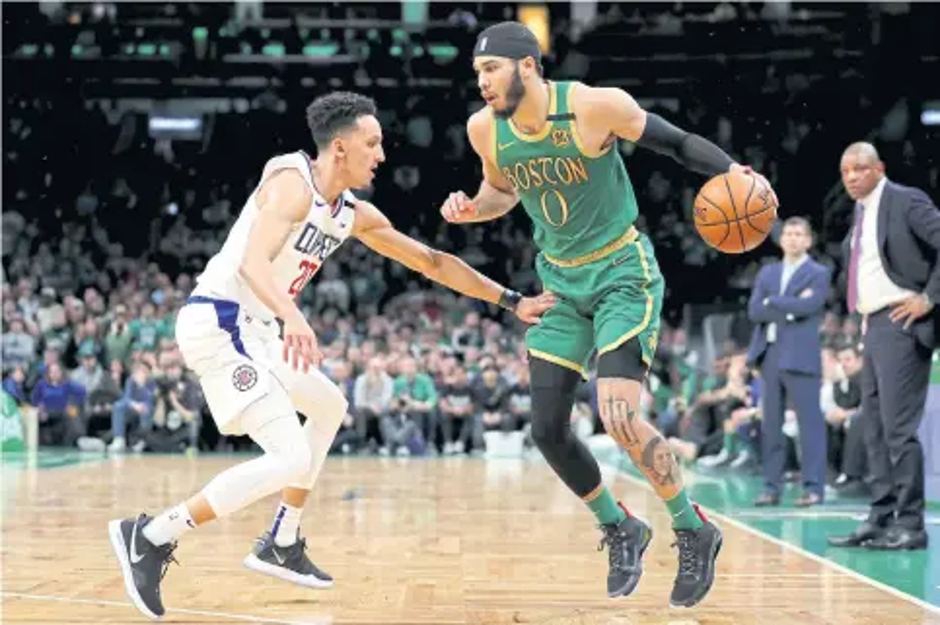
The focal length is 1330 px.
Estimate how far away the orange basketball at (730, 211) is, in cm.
453.5
